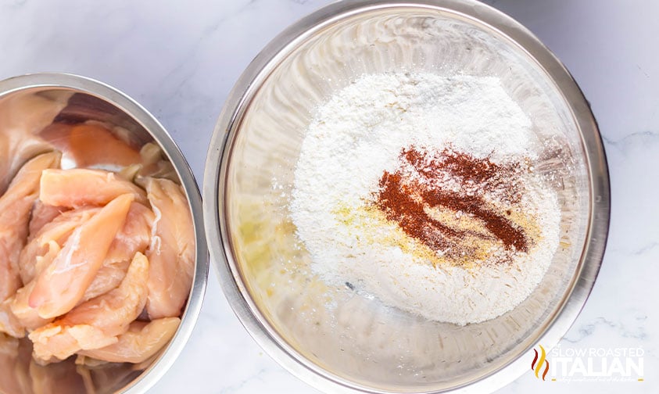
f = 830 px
Please estimate the real-world length of the raw chicken breast piece @ column 169, row 248, taking its longest visible dimension.
10.6 cm
Looking at the picture, what's the actual width of the raw chicken breast piece @ column 169, row 248?
3.7 cm
Ignore everything else; how wide is the white flour mound?
21.0 cm
How much distance separates the camera from the raw chicken breast piece @ column 169, row 248?
64.9 cm
How far does the white flour mound lie from the point of view of this shot?
63.2 cm
